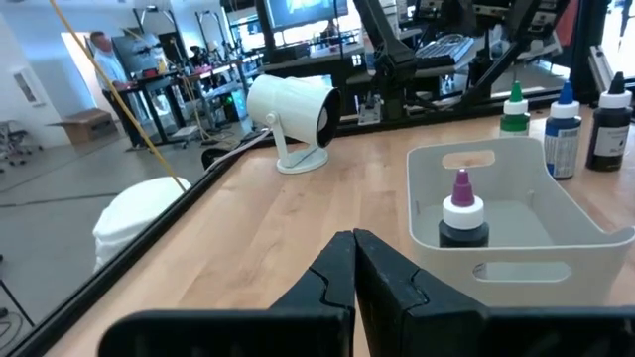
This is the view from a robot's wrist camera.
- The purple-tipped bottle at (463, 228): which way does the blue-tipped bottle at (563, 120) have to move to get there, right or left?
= left
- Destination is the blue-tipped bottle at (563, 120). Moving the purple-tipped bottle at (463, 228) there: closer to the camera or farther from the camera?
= farther
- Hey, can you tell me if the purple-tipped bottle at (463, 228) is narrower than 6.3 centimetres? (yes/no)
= Yes.
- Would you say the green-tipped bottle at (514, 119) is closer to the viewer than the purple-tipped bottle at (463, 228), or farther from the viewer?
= farther
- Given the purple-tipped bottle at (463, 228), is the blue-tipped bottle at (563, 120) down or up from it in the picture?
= up
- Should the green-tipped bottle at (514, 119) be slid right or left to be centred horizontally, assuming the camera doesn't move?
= left
